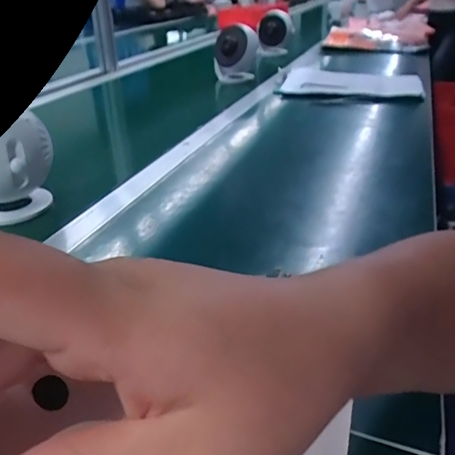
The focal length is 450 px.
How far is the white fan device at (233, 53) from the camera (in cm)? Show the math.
Endpoints: (236, 23), (236, 83)
Physical span ≈ 14.8 cm
Span in the image = 83 - 23 = 60 px
Distance from the camera = focal length × physical span / span in the image = 450 × 14.8 / 60 = 111.0 cm
